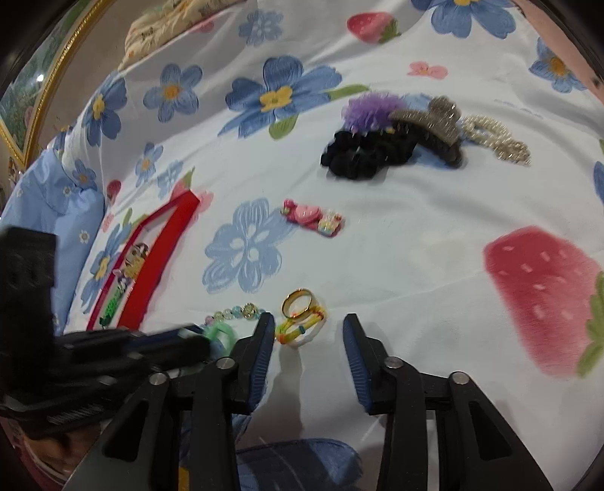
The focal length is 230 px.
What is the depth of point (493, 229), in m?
0.115
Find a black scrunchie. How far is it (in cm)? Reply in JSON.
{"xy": [355, 156], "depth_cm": 17.8}
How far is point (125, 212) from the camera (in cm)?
52.4
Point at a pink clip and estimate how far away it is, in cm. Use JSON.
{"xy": [311, 217], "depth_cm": 18.3}
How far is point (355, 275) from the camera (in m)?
0.144
